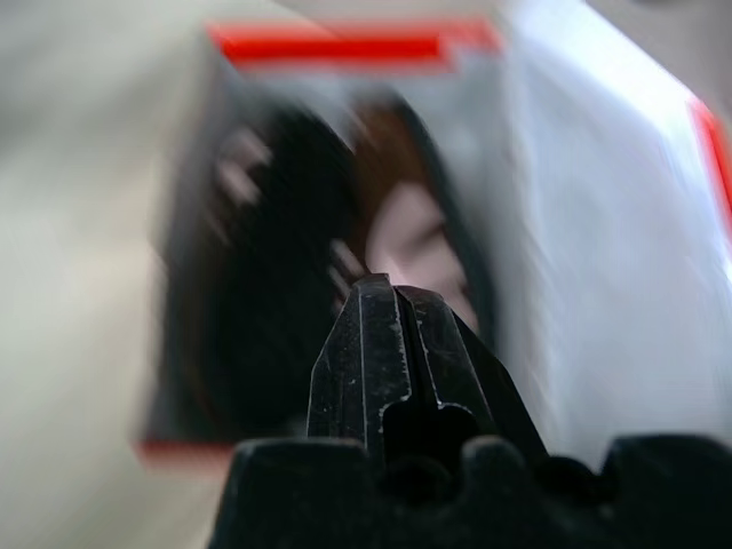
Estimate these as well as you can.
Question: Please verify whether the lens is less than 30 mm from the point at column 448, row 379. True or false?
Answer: false

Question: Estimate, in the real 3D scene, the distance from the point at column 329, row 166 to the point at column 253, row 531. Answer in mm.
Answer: Approximately 196 mm.

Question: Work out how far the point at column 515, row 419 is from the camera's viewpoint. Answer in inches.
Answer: The depth is 2.4 in.

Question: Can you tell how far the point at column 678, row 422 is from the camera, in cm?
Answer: About 18.5 cm from the camera.

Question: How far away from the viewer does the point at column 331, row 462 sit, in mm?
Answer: Somewhere near 47 mm.

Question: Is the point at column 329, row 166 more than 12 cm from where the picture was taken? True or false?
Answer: true

